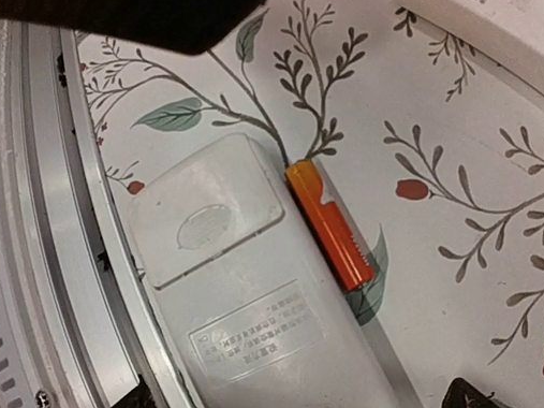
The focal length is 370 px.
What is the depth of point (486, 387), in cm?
9.7
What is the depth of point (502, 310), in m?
0.101
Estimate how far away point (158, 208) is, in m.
0.113
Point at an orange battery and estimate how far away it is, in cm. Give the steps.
Location: (315, 198)
Endpoints: (297, 162), (361, 285)
Size in the image = √((361 - 297)² + (285 - 162)²) = 139 px
Real size ≈ 4.2 cm
Depth = focal length × real size / size in the image = 370 × 4.2 / 139 = 11.2 cm
